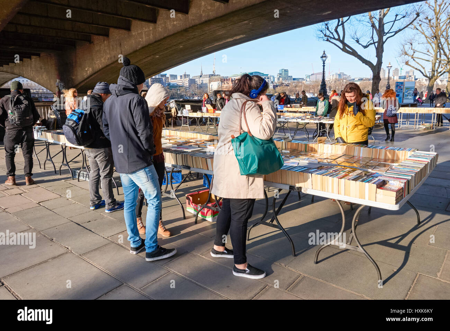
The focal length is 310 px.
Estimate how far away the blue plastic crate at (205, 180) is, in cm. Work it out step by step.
Opposite edges: (208, 174), (208, 188)
True size ≈ 25.3 cm
Size in pixels = 188 - 174 = 14 px
Distance = focal length · true size / size in pixels = 310 · 25.3 / 14 = 560.2 cm
